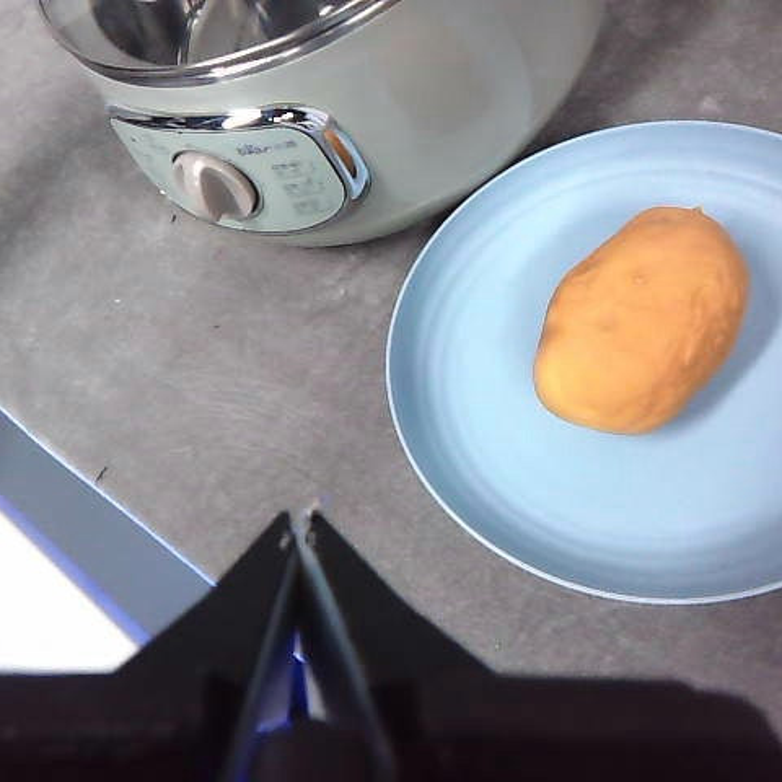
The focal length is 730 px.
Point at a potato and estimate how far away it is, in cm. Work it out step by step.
Location: (644, 320)
Opposite edges: (556, 415), (727, 231)
Apparent size = sqrt((727 - 556)^2 + (415 - 231)^2) = 251 px
Real size: about 8.9 cm
Distance from the camera = focal length * real size / apparent size = 730 * 8.9 / 251 = 25.9 cm
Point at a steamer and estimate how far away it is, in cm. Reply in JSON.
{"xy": [450, 114], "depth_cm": 29.9}
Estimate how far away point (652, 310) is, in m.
0.254
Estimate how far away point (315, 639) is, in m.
0.104
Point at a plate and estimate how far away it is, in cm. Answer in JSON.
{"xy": [483, 442], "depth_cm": 31.5}
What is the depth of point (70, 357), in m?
0.436
